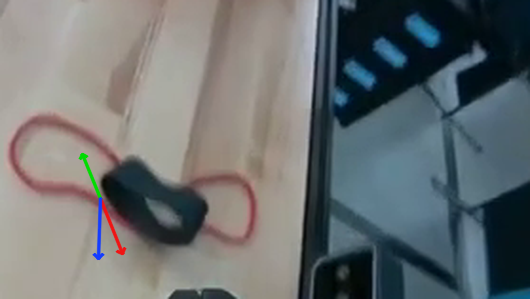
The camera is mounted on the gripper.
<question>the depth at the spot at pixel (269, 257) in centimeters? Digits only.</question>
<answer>36.6</answer>
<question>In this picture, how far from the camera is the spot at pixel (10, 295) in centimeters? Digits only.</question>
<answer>24.5</answer>
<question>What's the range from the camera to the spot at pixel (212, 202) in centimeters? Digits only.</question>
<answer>35.5</answer>
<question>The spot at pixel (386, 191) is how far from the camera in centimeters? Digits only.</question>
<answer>210.5</answer>
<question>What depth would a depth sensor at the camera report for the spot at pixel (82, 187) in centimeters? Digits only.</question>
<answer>29.8</answer>
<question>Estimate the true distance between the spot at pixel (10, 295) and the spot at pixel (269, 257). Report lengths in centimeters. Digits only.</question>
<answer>16.4</answer>
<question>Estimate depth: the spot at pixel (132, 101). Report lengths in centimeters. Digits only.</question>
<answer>34.8</answer>
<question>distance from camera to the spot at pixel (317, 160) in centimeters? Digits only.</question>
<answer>44.3</answer>
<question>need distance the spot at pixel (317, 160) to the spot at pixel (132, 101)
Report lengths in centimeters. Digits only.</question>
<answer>15.0</answer>
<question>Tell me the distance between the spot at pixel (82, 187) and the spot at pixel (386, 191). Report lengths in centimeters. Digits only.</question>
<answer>187.2</answer>
